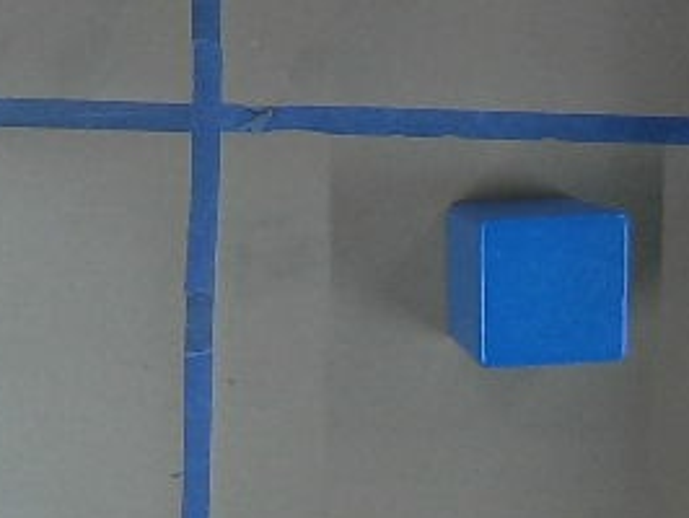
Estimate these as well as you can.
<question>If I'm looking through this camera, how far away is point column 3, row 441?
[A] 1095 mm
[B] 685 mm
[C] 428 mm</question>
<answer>[C] 428 mm</answer>
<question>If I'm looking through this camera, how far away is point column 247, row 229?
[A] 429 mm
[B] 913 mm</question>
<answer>[A] 429 mm</answer>
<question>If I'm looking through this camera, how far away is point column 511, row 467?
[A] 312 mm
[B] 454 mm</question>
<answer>[B] 454 mm</answer>
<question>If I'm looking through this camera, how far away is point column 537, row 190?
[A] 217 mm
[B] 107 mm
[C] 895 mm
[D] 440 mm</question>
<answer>[D] 440 mm</answer>
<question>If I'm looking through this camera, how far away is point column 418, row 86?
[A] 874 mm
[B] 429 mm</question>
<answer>[B] 429 mm</answer>
